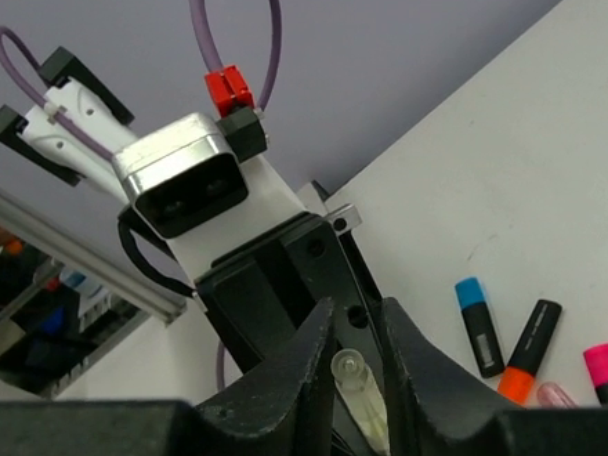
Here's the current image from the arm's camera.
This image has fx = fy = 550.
1. Report the depth value at pixel 290,86.
[A] 138.6 centimeters
[B] 40.9 centimeters
[C] 255.2 centimeters
[D] 75.3 centimeters
D
2. If you stretched a string from pixel 290,86 straight to pixel 405,418, how long would it be?
[A] 148.8 centimeters
[B] 34.7 centimeters
[C] 71.8 centimeters
C
3. Who's farther from the camera here, pixel 51,221 or pixel 61,299?
[A] pixel 61,299
[B] pixel 51,221
A
4. Tell me how far into the scene pixel 202,296 sits, measured from the camera.
[A] 45.9 centimeters
[B] 10.9 centimeters
[C] 22.3 centimeters
C
5. hey which is further back, pixel 520,170 or pixel 405,418
[A] pixel 405,418
[B] pixel 520,170
B
6. Estimate how far from the lens pixel 39,55 is.
[A] 167.7 centimeters
[B] 65.7 centimeters
[C] 105.0 centimeters
[D] 41.1 centimeters
B
